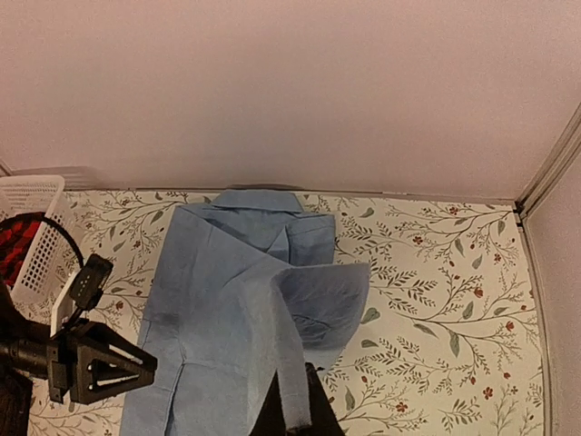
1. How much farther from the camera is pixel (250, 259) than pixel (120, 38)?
140 millimeters
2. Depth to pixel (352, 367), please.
364 millimeters
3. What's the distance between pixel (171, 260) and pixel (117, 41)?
333 millimeters
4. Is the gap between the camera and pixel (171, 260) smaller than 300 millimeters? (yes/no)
no
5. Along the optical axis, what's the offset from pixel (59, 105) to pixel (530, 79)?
-112 millimeters
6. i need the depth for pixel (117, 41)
311 millimeters
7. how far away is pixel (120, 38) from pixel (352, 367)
520 millimeters
